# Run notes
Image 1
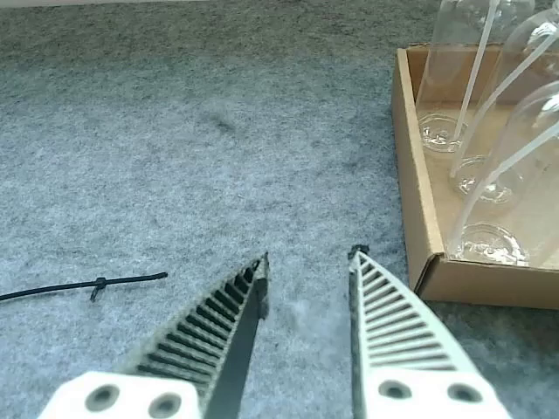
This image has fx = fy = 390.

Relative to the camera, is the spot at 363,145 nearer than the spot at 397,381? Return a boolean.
false
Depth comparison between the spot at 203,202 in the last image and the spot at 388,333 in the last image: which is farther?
the spot at 203,202 in the last image
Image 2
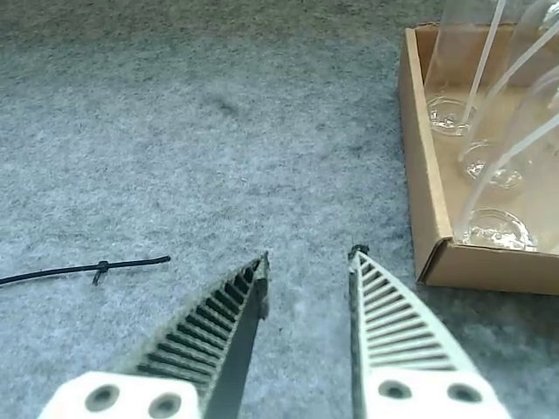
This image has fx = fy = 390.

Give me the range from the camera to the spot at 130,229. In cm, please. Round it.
21 centimetres
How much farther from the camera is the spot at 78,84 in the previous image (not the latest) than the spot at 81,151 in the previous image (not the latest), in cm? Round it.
5 centimetres
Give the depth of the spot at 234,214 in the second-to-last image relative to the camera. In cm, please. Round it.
22 centimetres
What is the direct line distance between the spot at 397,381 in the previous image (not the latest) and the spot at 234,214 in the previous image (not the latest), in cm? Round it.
16 centimetres
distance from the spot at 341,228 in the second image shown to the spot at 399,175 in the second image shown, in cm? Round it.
5 centimetres
